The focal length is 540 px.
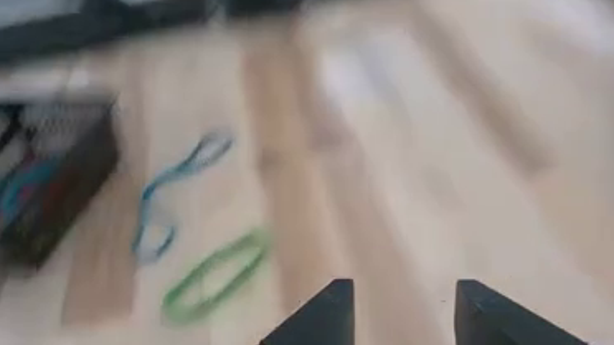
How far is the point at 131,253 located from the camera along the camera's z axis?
0.370 metres

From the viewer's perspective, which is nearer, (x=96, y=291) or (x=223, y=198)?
(x=96, y=291)

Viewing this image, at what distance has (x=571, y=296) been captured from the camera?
279 mm

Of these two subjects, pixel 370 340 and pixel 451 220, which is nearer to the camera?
pixel 370 340

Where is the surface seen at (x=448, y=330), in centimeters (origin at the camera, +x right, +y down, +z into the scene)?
(7.6, 8.6, 27.8)

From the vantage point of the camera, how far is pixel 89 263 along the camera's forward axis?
1.214 ft

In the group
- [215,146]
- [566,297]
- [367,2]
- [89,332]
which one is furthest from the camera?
[367,2]

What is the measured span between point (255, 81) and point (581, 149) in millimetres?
298

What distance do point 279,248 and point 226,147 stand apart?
0.129 meters

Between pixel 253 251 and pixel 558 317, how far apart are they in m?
0.189

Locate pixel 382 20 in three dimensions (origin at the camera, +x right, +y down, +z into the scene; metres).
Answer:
(0.082, -0.162, 0.581)

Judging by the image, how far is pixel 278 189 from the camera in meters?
0.395

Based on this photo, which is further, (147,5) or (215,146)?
(147,5)

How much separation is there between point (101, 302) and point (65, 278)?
4.0 cm

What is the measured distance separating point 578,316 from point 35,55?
0.619 m

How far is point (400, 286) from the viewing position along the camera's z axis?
30.8cm

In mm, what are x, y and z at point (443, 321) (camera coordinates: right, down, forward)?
(75, 82, 284)

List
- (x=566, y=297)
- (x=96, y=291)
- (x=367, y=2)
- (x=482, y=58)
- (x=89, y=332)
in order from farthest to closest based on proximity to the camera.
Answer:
(x=367, y=2) > (x=482, y=58) > (x=96, y=291) > (x=89, y=332) > (x=566, y=297)

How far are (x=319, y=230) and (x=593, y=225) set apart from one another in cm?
17.4

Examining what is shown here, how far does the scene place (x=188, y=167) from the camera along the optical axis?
434 millimetres

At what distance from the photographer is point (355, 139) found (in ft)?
1.397

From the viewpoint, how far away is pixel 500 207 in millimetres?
341

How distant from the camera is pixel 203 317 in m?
0.316
